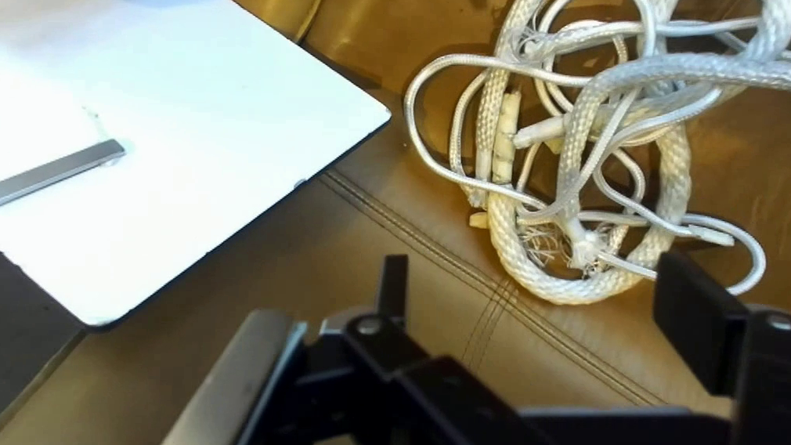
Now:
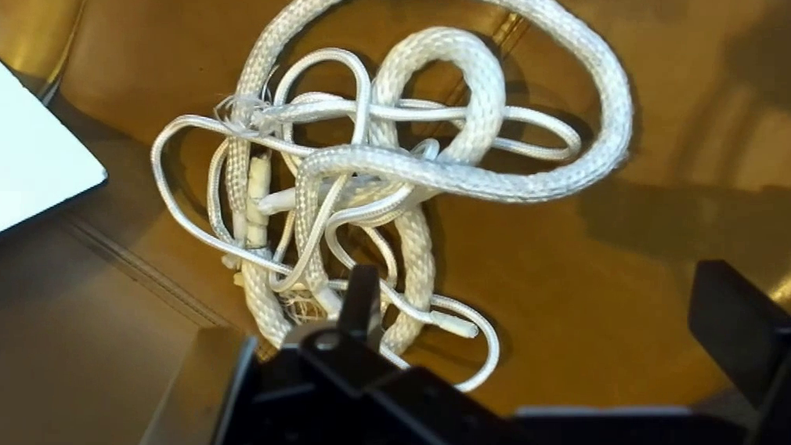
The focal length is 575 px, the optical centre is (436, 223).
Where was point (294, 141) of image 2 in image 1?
[554, 71]
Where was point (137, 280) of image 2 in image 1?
[385, 226]
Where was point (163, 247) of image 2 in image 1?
[405, 192]
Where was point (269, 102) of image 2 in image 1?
[532, 35]
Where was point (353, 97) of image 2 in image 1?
[621, 22]
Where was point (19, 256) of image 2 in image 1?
[292, 203]
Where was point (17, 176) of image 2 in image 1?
[325, 113]
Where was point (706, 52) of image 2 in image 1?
out of view
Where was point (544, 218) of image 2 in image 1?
out of view
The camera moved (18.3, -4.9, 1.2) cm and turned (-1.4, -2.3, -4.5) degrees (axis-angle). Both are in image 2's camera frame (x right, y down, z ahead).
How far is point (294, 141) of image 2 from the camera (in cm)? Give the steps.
In image 1: (554, 71)
Lens distortion: small
With the camera's turn undone = (554, 71) rotated by (1.4, 2.3, 4.5) degrees = (591, 65)
Shift in x = 591 - 294 = 297 px
Pixels from centre = 591 - 436 = 155 px
Depth = (focal length · move right - pixels from centre · move ahead) / shift = (575 · 18.3 - 155 · 1.2) / 297 = (10522.5 - 186) / 297 = 10336.5 / 297 = 34.8 cm
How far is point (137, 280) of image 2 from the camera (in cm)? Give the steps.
In image 1: (385, 226)
Lens distortion: small
With the camera's turn undone = (385, 226) rotated by (1.4, 2.3, 4.5) degrees = (409, 209)
Shift in x = 409 - 137 = 272 px
Pixels from centre = 409 - 436 = -27 px
Depth = (focal length · move right - pixels from centre · move ahead) / shift = (575 · 18.3 - (-27) · 1.2) / 272 = (10522.5 - (-32.4)) / 272 = 10554.9 / 272 = 38.8 cm
